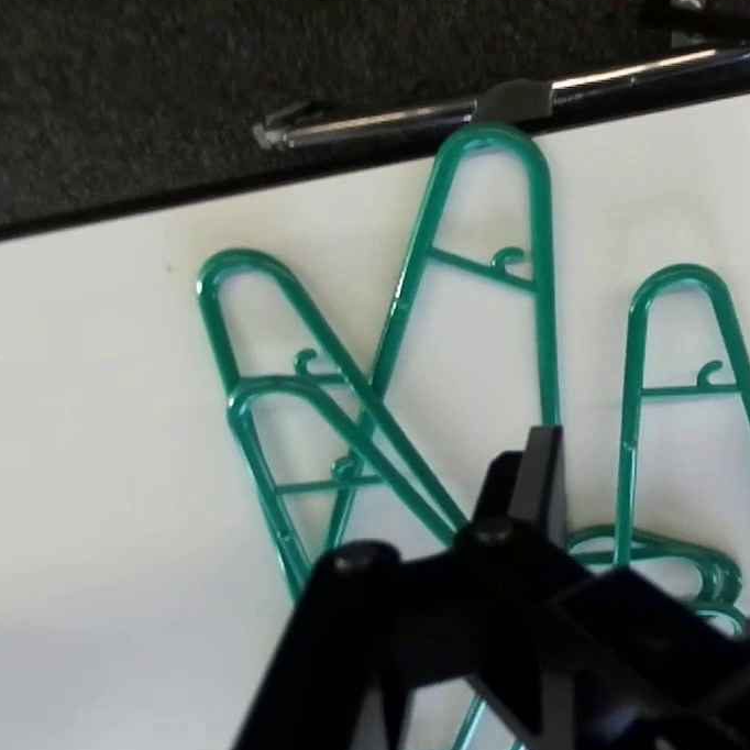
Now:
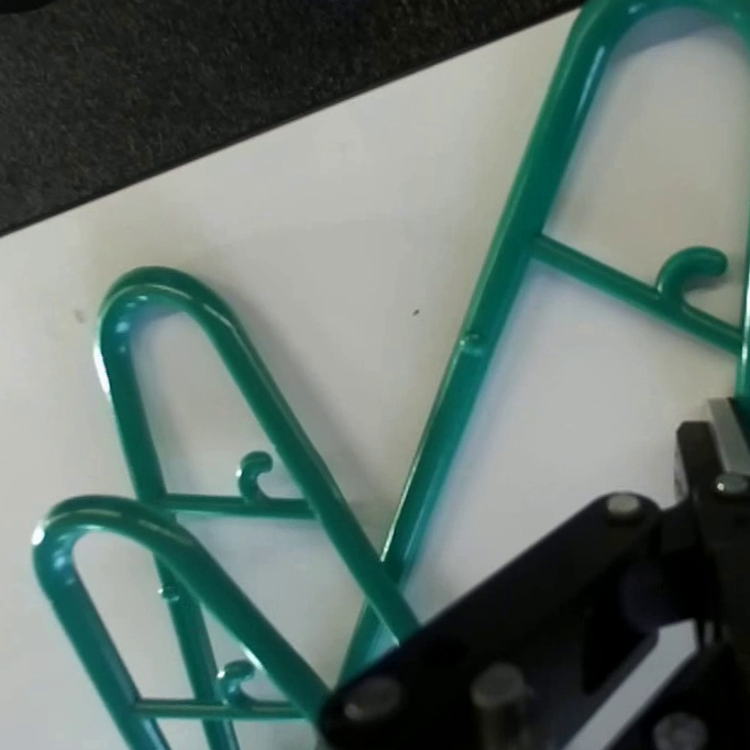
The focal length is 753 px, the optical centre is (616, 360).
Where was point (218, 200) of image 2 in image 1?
[279, 212]
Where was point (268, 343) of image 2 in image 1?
[303, 288]
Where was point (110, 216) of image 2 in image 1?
[203, 214]
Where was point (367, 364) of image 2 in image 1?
[364, 301]
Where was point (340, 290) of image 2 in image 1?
[351, 263]
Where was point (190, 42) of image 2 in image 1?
out of view
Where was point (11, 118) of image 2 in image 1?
out of view
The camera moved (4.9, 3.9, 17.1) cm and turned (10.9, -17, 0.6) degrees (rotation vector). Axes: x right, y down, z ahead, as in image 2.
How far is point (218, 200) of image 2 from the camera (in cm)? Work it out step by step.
Match in image 1: (279, 212)
Lens distortion: small
Without the rotation = (279, 212) rotated by (-10.9, 17, -0.6) degrees = (525, 366)
Parallax in x = 525 − 218 = 307 px
Pixels from centre = 525 − 616 = -91 px
Depth = (focal length × move right − pixels from centre × move ahead) / parallax = (753 × 4.9 − (-91) × 17.1) / 307 = (3689.7 − (-1556.1)) / 307 = 5245.8 / 307 = 17.1 cm
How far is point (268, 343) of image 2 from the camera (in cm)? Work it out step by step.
Match in image 1: (303, 288)
Lens distortion: small
Without the rotation = (303, 288) rotated by (-10.9, 17, -0.6) degrees = (543, 435)
Parallax in x = 543 − 268 = 275 px
Pixels from centre = 543 − 616 = -73 px
Depth = (focal length × move right − pixels from centre × move ahead) / parallax = (753 × 4.9 − (-73) × 17.1) / 275 = (3689.7 − (-1248.3)) / 275 = 4938 / 275 = 18.0 cm
